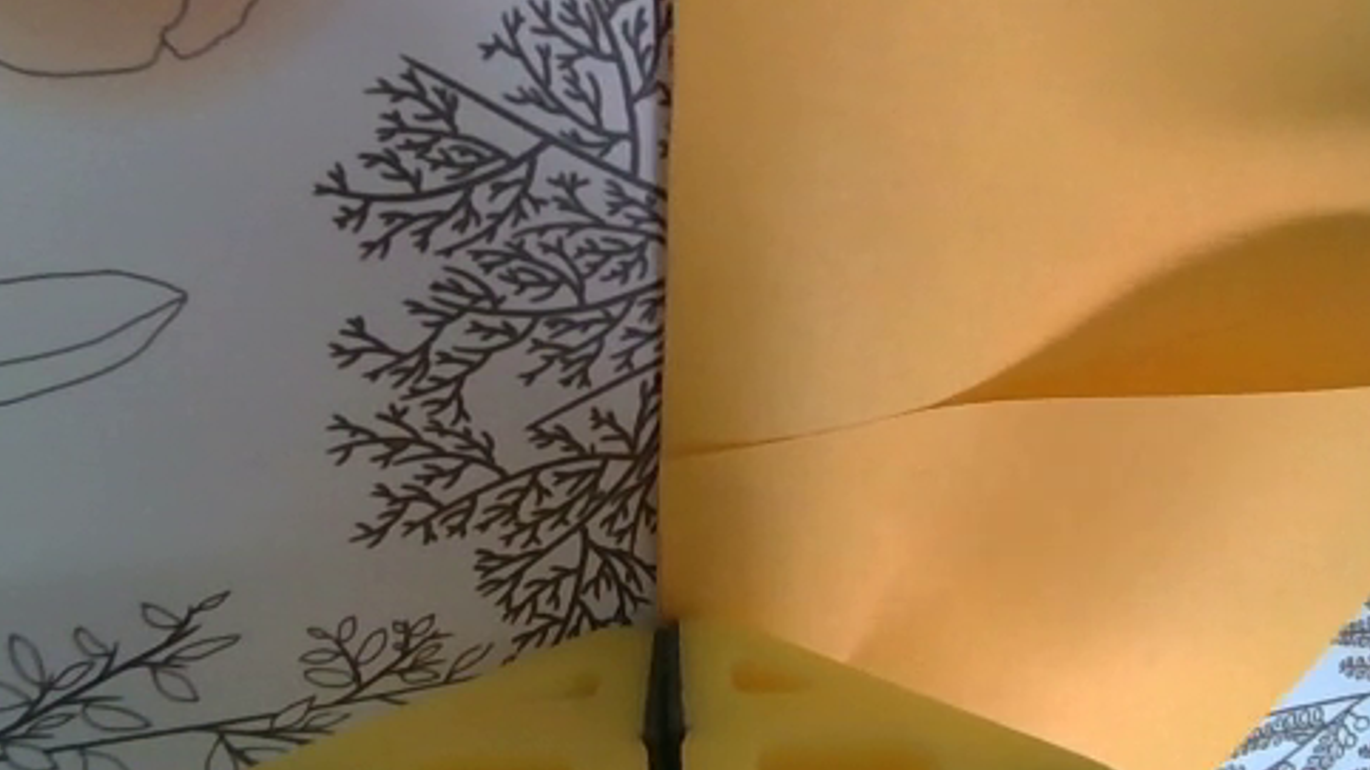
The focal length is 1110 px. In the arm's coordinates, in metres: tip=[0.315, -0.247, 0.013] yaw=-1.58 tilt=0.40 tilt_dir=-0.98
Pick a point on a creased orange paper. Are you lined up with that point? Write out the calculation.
Creased orange paper: pixel (1109, 120)
Going straight down, the gripper lands at: (665, 668)
Error right in the image ≈ 0.039 m
Error up in the image ≈ 0.045 m
Image right, in the arm's axes = (cos(yaw), sin(yaw)) = (cos(-1.58), sin(-1.58)) = (-0.009, -1.000)
Image up, in the arm's axes = (-sin(yaw), cos(yaw)) = (1.000, -0.009)
Move = error right × image right + error up × image up = 0.039 × (-0.009, -1.000) + 0.045 × (1.000, -0.009) = (0.045, -0.039) m
New position = tip + move = (0.315, -0.247) + (0.045, -0.039) = (0.360, -0.286) m
Length of the move = √(0.045² + (-0.039)²) = 0.060 m
Lined up (within 0.02 m)? 0.060 ≥ 0.02, so no
